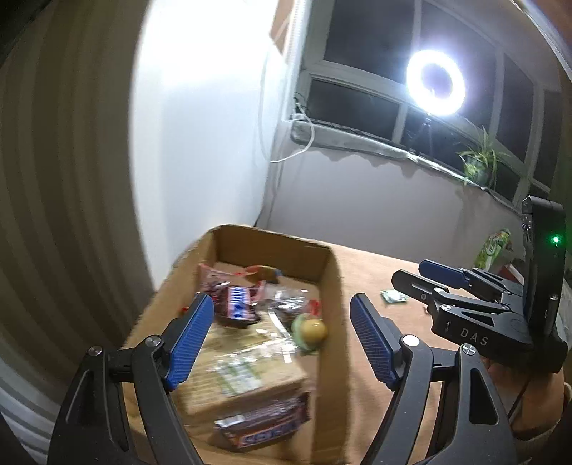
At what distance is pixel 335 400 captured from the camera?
0.135 metres

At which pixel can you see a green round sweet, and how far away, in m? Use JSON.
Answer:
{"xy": [309, 333], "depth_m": 0.205}

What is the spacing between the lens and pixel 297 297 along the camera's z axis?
0.781ft

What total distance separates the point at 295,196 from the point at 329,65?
1.036m

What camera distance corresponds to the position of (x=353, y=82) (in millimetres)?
1113

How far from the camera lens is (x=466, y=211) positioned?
702 mm

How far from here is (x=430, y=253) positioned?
82.6 centimetres

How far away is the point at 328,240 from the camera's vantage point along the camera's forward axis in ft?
2.840

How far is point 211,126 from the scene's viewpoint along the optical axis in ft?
0.740

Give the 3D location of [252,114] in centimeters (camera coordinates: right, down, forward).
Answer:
(-5.6, -23.7, 37.3)

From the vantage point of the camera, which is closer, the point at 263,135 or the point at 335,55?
the point at 263,135

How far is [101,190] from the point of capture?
124mm

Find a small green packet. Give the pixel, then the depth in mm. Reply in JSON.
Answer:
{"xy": [393, 297], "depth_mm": 304}

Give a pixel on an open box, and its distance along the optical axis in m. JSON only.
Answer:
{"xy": [333, 272], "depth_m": 0.260}

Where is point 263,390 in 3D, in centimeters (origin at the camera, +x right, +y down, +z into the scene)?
(-1.4, 11.7, 14.0)

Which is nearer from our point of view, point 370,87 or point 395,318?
point 395,318

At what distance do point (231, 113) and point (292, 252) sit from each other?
21.7 cm

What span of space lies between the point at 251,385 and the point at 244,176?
390mm

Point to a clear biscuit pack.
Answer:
[240,365]

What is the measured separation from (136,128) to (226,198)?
261mm

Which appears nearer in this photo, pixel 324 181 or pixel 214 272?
pixel 214 272
